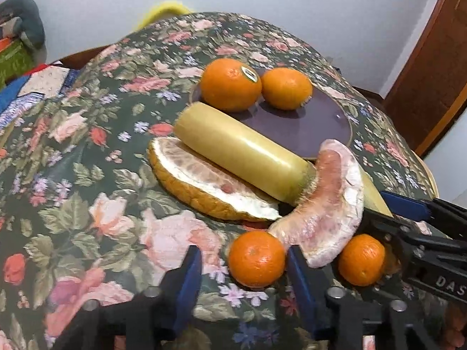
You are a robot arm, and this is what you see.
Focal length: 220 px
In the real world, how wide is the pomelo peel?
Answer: 3.5 cm
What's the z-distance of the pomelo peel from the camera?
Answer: 14.1 cm
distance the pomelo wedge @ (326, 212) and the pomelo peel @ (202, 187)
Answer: 8.2 cm
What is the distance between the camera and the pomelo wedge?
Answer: 13.3 cm
